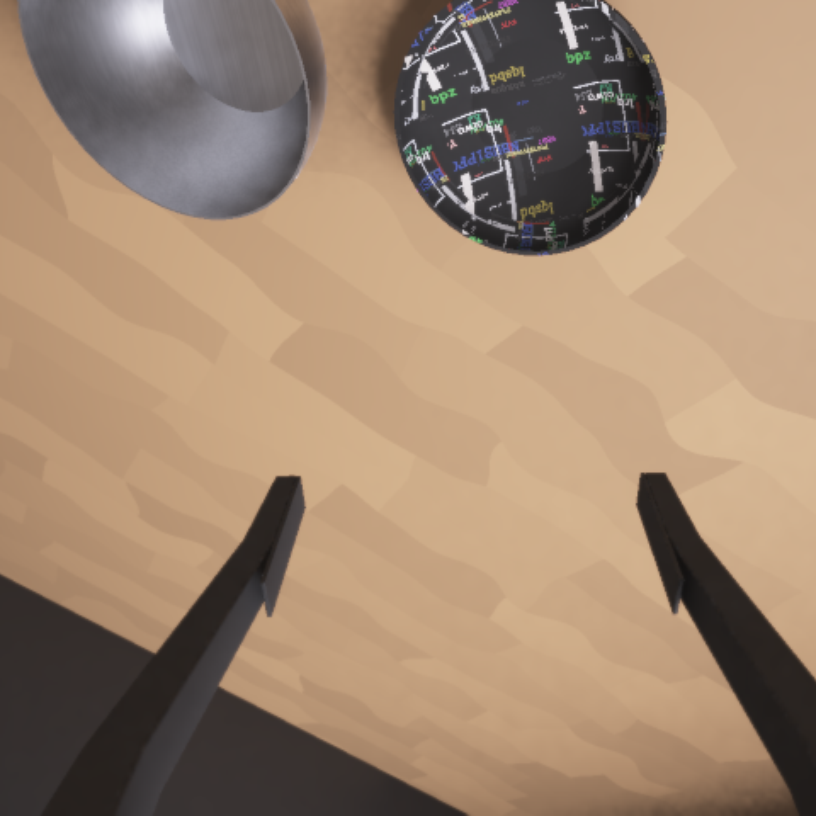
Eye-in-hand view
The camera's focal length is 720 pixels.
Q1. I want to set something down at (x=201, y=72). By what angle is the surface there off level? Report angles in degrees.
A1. Roughly 1°.

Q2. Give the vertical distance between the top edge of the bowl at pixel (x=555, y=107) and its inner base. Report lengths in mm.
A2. Roughly 26 mm.

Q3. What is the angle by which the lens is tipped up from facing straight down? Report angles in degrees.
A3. Roughly 47°.

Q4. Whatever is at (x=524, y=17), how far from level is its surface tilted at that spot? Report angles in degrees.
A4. Roughly 31°.

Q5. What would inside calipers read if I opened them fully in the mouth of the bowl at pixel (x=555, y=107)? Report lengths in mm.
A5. Roughly 103 mm.

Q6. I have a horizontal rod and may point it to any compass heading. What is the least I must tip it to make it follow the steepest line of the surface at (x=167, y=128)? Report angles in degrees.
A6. Roughly 62°.

